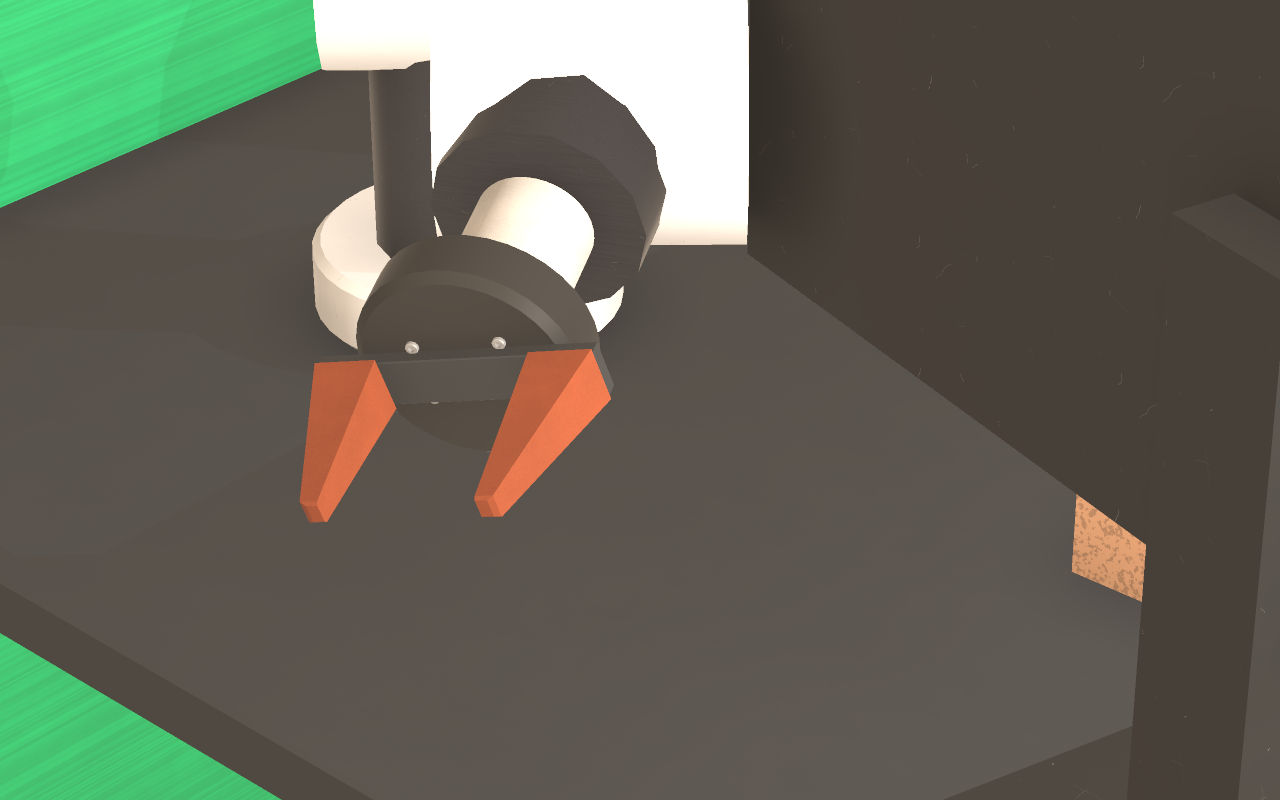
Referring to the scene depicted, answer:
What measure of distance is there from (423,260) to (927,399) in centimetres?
38.7

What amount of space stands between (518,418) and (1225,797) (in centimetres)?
26.7

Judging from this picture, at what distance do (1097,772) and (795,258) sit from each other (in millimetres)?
228

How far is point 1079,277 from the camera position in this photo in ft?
3.982

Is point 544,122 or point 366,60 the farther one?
point 366,60

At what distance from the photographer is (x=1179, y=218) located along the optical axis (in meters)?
1.110

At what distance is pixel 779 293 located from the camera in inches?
65.15

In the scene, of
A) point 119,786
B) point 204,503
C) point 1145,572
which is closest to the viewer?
point 1145,572

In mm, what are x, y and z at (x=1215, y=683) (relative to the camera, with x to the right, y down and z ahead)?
(187, 92, 1162)

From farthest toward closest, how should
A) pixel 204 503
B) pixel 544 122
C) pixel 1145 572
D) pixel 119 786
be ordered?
1. pixel 119 786
2. pixel 204 503
3. pixel 544 122
4. pixel 1145 572

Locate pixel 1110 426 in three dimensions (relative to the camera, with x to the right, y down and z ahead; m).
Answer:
(0.161, 0.009, 1.222)

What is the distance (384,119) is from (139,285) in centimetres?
16.5

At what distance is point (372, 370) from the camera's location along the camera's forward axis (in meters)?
1.259

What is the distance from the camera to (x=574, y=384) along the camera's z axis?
1.221m

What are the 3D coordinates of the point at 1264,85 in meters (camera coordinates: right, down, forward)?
(0.192, -0.097, 1.099)

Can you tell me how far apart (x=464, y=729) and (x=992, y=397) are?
243mm

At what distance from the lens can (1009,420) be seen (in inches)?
50.24

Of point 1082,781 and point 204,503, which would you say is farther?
point 204,503

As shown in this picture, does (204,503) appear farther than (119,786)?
No

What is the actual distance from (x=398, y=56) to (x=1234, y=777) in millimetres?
551

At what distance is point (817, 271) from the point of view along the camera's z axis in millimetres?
1365

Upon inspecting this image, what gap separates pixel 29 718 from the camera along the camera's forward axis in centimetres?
187.3

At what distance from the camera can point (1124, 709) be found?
136.6 cm
